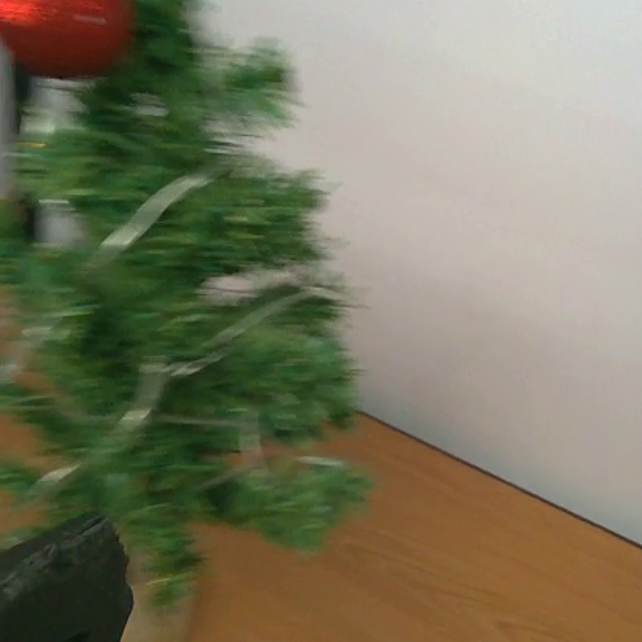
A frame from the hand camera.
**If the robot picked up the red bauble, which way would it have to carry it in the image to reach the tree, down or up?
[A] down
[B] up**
[A]

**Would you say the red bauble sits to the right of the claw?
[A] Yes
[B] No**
[B]

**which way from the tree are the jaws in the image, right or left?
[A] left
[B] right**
[B]

